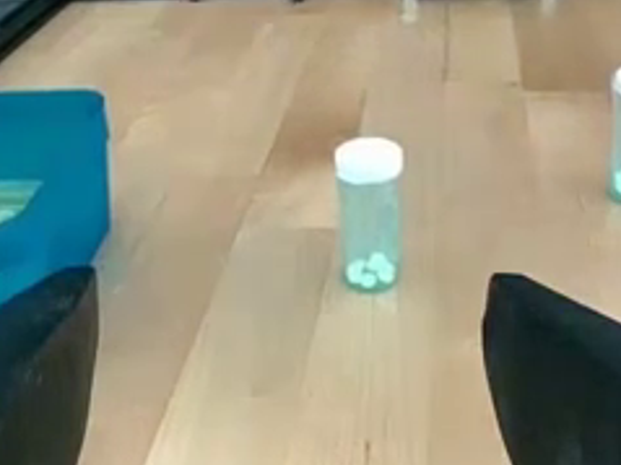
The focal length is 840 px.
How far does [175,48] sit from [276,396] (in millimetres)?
395

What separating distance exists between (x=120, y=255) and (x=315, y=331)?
0.360 feet

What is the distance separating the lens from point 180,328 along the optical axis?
35.0cm

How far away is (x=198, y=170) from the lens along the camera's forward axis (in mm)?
466

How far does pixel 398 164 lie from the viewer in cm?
33.8

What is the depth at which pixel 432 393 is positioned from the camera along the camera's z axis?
313 millimetres

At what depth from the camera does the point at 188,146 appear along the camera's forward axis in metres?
0.492

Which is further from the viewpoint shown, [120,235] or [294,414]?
[120,235]

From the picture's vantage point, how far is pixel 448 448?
0.292m

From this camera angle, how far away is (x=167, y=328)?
0.350 metres

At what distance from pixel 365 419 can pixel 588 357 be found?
224 mm

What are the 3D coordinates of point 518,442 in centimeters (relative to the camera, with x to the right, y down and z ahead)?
(2.3, 2.4, 10.1)

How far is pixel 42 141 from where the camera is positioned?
406mm

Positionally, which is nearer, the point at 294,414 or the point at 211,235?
the point at 294,414

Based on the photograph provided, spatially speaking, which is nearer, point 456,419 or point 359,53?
point 456,419

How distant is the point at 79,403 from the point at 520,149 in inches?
15.84

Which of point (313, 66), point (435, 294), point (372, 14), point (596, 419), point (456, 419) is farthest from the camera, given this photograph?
point (372, 14)

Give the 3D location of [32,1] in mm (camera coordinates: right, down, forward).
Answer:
(-250, -207, 719)

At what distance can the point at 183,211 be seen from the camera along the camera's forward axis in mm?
428

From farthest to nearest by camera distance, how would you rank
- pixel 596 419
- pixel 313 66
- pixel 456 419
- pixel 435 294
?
1. pixel 313 66
2. pixel 435 294
3. pixel 456 419
4. pixel 596 419

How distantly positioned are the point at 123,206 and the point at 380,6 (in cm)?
34.4

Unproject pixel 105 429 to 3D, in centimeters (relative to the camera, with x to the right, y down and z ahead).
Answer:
(-7.4, 7.1, 30.2)

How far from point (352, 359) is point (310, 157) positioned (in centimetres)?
17.2
